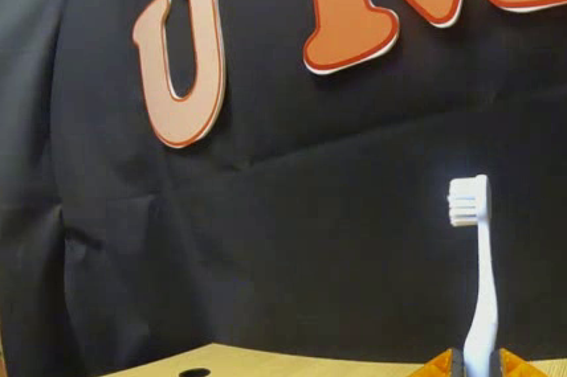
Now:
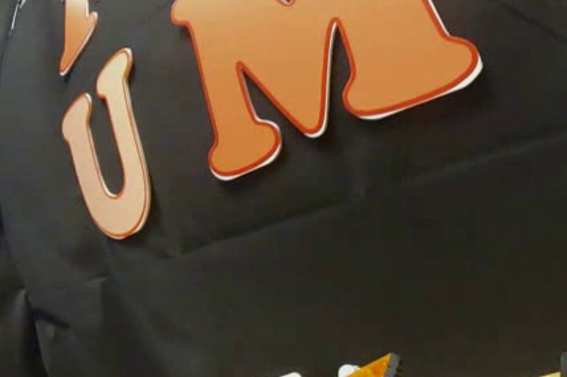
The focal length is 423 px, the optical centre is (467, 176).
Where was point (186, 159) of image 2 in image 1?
[273, 56]
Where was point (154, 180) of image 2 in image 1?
[231, 78]
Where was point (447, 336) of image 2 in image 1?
[560, 287]
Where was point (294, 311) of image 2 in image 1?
[376, 240]
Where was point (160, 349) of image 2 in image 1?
[203, 278]
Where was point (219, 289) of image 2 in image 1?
[287, 207]
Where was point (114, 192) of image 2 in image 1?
[181, 94]
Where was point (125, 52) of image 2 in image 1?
out of view
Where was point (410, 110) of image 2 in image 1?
[563, 7]
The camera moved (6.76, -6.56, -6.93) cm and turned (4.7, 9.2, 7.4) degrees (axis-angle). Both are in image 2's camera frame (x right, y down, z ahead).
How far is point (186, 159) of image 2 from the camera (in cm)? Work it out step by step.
Match in image 1: (273, 56)
Lens distortion: too large to triangulate
Depth ~ 47.9 cm
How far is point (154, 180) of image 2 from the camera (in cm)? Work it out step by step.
Match in image 1: (231, 78)
Lens distortion: too large to triangulate
Depth ~ 49.1 cm
